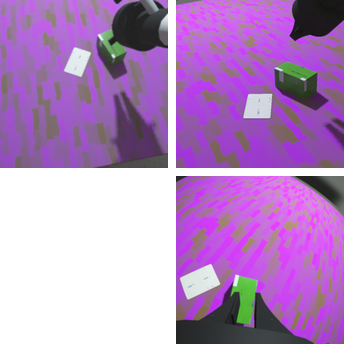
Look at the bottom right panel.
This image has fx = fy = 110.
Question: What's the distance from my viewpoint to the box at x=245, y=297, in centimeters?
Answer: 18.2 cm

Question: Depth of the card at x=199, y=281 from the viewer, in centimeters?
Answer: 21.0 cm

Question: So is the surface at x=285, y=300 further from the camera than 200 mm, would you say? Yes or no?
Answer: yes

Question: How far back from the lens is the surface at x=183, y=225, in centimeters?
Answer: 25.0 cm

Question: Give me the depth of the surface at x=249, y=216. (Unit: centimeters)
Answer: 33.2 cm

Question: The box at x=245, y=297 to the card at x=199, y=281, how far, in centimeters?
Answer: 11.5 cm

